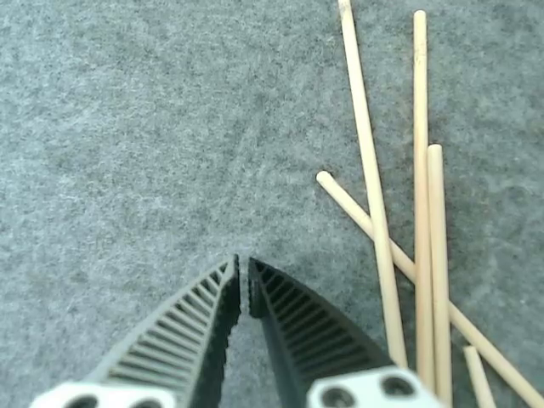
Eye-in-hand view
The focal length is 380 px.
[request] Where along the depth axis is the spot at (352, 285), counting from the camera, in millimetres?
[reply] 152 mm
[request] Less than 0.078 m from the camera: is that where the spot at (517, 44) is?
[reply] Nope
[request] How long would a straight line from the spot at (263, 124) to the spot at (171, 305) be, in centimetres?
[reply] 10 cm
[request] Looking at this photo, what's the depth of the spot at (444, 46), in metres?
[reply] 0.18 m
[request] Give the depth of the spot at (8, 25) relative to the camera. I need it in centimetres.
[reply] 18 cm
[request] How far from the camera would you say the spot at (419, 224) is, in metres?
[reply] 0.15 m
